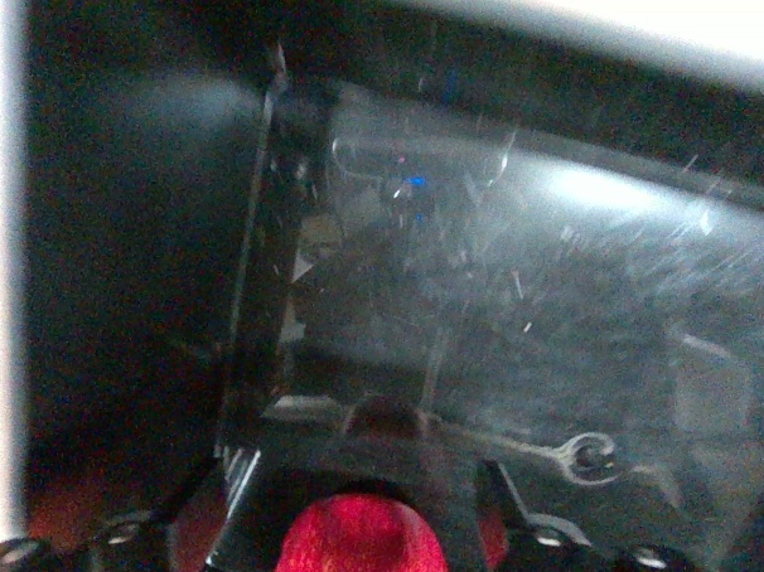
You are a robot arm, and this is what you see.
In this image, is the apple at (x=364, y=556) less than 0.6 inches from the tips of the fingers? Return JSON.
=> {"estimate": false}
